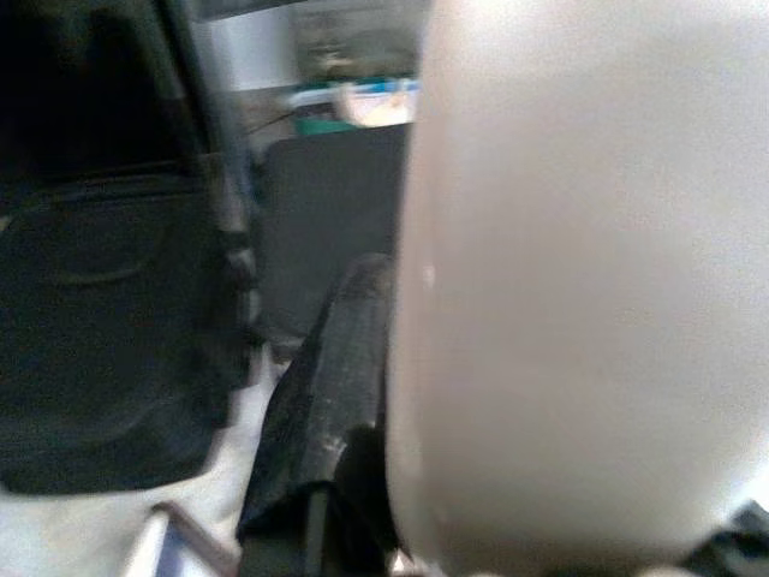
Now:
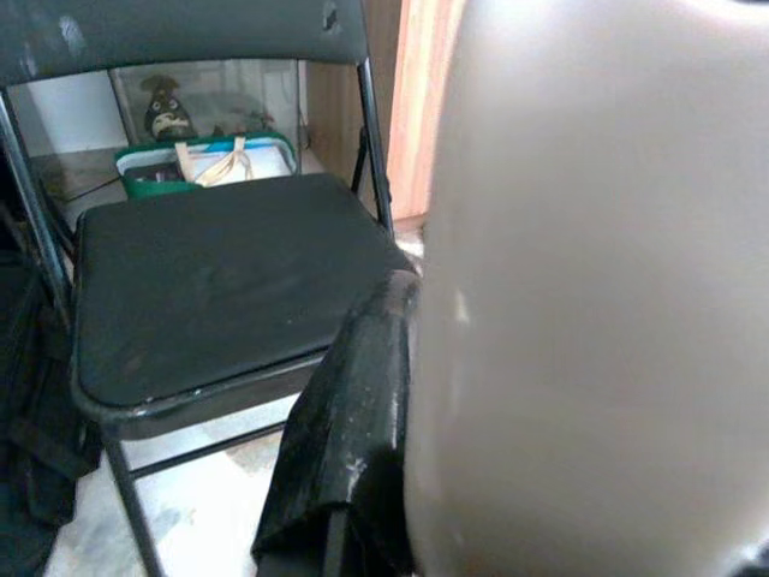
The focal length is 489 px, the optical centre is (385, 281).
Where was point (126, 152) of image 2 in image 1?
[300, 90]
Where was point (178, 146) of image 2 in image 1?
[346, 85]
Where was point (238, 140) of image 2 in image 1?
[402, 81]
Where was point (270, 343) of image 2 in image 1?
hidden
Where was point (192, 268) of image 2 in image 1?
[368, 209]
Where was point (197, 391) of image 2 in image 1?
hidden
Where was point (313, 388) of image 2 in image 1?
on the gripper
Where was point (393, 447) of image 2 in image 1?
moved
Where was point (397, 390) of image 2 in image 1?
moved
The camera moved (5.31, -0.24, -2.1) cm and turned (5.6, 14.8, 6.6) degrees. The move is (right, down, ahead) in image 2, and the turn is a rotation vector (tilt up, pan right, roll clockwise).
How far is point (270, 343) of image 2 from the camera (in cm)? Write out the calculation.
In image 1: hidden, so can't triangulate
Depth ≈ 48.0 cm
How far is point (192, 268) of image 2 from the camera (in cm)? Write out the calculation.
In image 1: (368, 209)
Lens distortion: small
With the camera's turn undone = (368, 209) rotated by (-5.6, -14.8, -6.6) degrees = (233, 265)
Parallax in x = 233 - 192 = 41 px
Pixels from centre = 233 - 385 = -152 px
Depth = (focal length * move right - pixels from centre * move ahead) / parallax = (489 * 5.31 - (-152) * (-2.1)) / 41 = (2596.59 - 319.2) / 41 = 2277.39 / 41 = 55.5 cm
